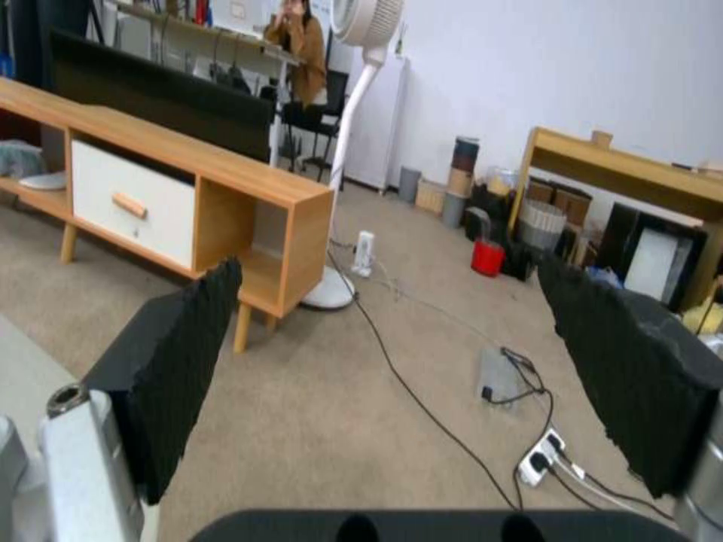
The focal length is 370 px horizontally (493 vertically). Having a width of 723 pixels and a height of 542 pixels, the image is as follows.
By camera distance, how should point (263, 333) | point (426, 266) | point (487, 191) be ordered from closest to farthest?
point (263, 333)
point (426, 266)
point (487, 191)

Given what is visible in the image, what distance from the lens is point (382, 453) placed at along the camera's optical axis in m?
0.93

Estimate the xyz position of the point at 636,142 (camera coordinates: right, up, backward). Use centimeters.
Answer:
(264.5, 92.7, -351.7)

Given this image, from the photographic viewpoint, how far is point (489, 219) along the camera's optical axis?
8.365 feet

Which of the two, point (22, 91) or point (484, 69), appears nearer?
point (22, 91)

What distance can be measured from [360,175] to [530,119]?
1790 mm

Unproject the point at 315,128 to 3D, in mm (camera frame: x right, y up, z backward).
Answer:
(-389, 898, -3083)

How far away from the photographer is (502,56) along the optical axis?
3682 millimetres

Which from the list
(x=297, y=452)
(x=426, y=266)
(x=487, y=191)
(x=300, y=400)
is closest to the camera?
(x=297, y=452)

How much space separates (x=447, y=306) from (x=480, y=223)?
957mm

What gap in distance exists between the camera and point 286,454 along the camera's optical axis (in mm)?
857

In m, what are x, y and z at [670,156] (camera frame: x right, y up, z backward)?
(2.926, 0.808, -3.456)

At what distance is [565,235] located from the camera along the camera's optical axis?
2993 millimetres

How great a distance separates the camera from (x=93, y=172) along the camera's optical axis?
114.5cm

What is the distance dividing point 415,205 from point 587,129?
1.77 metres

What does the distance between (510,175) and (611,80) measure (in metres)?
1.26

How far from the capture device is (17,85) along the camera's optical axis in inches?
56.81

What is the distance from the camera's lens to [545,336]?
1.84m

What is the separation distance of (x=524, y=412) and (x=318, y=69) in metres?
2.43

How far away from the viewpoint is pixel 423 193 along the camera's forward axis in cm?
373.6

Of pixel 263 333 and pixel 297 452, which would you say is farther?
pixel 263 333

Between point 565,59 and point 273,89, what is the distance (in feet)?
9.26

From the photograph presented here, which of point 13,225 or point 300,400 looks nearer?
point 300,400
